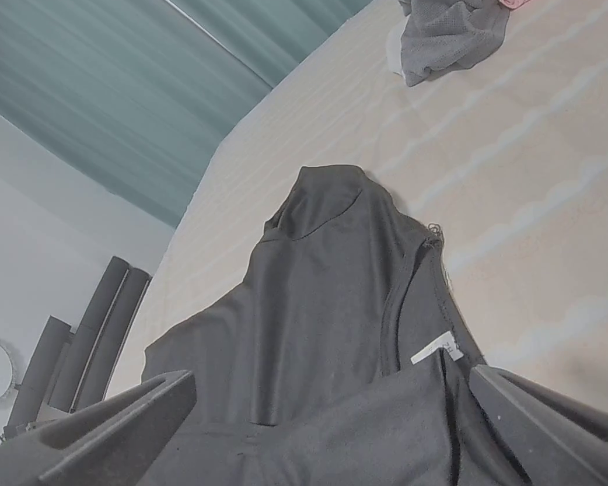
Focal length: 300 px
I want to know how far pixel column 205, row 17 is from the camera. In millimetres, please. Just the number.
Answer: 1283
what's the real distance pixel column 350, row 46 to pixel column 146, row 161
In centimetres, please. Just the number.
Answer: 189.5
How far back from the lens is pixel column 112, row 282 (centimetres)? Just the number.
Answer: 208.6
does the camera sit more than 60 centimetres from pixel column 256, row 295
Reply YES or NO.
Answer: NO
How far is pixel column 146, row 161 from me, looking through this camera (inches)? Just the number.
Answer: 82.4
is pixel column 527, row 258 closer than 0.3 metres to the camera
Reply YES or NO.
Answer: YES
